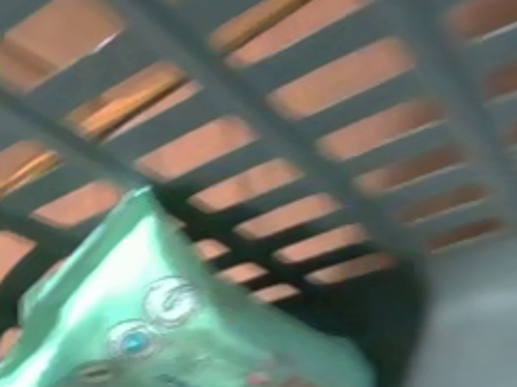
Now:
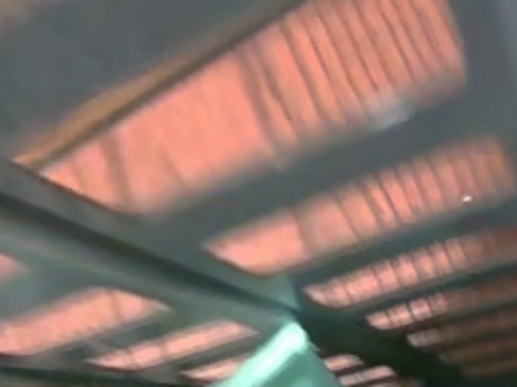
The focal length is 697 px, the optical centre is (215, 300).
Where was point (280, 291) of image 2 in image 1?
[124, 161]
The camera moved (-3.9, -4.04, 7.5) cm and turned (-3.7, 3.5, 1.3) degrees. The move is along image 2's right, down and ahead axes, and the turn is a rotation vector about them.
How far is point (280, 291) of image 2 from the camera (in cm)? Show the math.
In image 1: (124, 161)
Lens distortion: small
Corrected for the turn = (124, 161) rotated by (3.7, -3.5, -1.3) degrees = (75, 114)
Disparity in x = 75 − 280 = -205 px
Pixels from centre = 75 − 215 = -140 px
Depth = (focal length × move right − pixels from centre × move ahead) ÷ disparity = (697 × (-3.9) − (-140) × 7.5) ÷ (-205) = (-2718.3 − (-1050)) ÷ (-205) = -1668.3 ÷ (-205) = 8.1 cm
